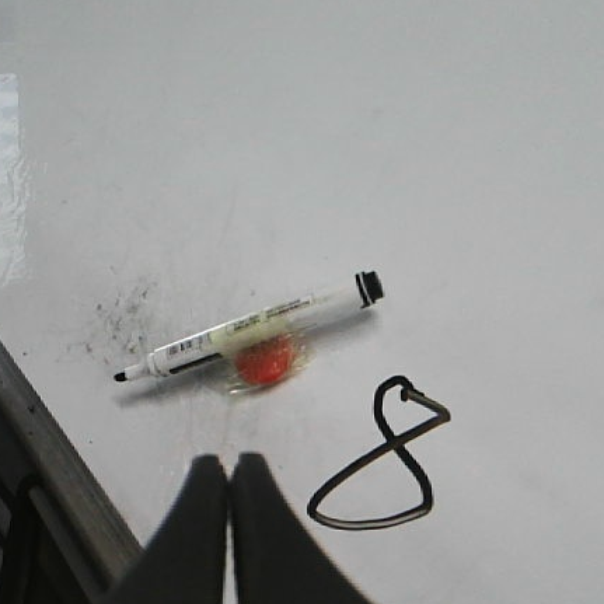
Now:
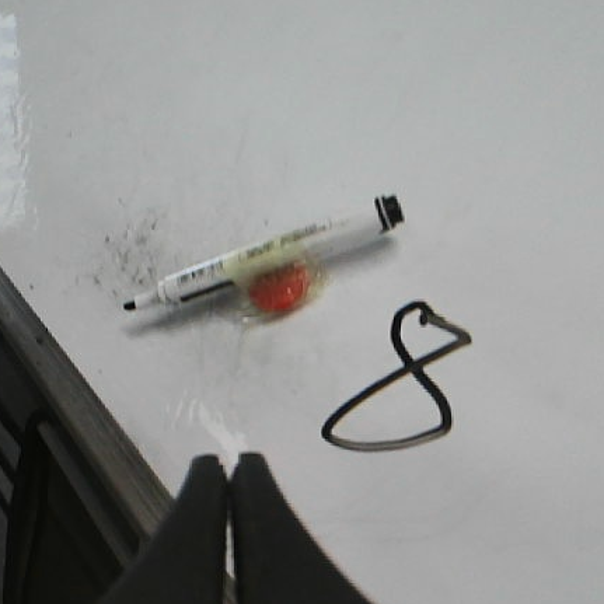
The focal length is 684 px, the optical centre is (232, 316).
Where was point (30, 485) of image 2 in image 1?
[19, 550]
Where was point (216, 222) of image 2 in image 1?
[205, 293]
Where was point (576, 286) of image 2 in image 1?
[551, 365]
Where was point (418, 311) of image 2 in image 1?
[399, 386]
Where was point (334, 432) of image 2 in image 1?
[319, 509]
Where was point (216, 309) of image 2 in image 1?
[204, 380]
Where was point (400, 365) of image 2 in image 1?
[382, 441]
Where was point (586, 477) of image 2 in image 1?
[564, 558]
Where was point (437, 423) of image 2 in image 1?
[419, 503]
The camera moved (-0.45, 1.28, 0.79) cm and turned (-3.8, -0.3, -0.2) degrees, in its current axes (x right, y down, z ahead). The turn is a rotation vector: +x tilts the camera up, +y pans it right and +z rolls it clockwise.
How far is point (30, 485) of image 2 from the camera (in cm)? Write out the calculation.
Match in image 1: (19, 550)
Lens distortion: small
Corrected for the turn = (19, 550) rotated by (3.8, 0.3, 0.2) degrees = (26, 499)
Disparity in y = 499 - 485 = 14 px
Pixels from centre = 499 - 316 = 183 px
Depth = (focal length × move down - pixels from centre × move ahead) / disparity = (684 × 1.28 - 183 × 0.79) / 14 = (875.52 - 144.57) / 14 = 730.95 / 14 = 52.2 cm
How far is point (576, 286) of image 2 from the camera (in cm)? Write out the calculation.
Match in image 1: (551, 365)
Lens distortion: small
Corrected for the turn = (551, 365) rotated by (3.8, 0.3, 0.2) degrees = (554, 321)
Disparity in y = 321 - 286 = 35 px
Pixels from centre = 321 - 316 = 5 px
Depth = (focal length × move down - pixels from centre × move ahead) / disparity = (684 × 1.28 - 5 × 0.79) / 35 = (875.52 - 3.95) / 35 = 871.57 / 35 = 24.9 cm
